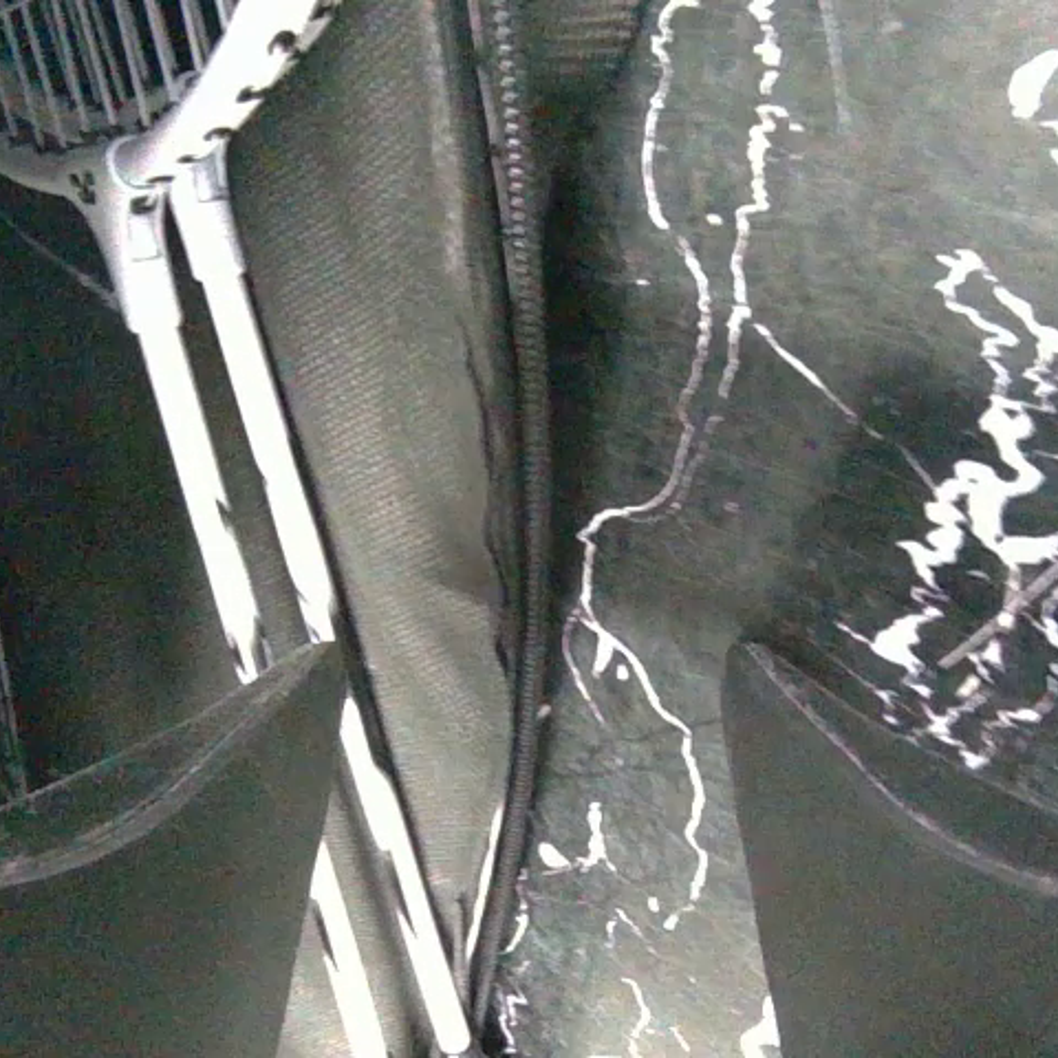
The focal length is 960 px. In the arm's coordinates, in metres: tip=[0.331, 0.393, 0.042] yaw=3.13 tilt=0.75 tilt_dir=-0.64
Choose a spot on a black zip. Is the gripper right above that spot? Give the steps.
Black zip: pixel (532, 468)
Where the gripper would land: (606, 614)
Error right in the image ≈ -0.007 m
Error up in the image ≈ 0.028 m
Image right, in the arm's axes = (cos(yaw), sin(yaw)) = (cos(3.13), sin(3.13)) = (-1.000, 0.012)
Image up, in the arm's axes = (-sin(yaw), cos(yaw)) = (-0.012, -1.000)
Move = error right × image right + error up × image up = -0.007 × (-1.000, 0.012) + 0.028 × (-0.012, -1.000) = (0.007, -0.028) m
Goal = tip + move = (0.331, 0.393) + (0.007, -0.028) = (0.338, 0.365) m
Distance to move = √(0.007² + (-0.028)²) = 0.029 m
Lined up (within 0.02 m)? 0.029 ≥ 0.02, so no
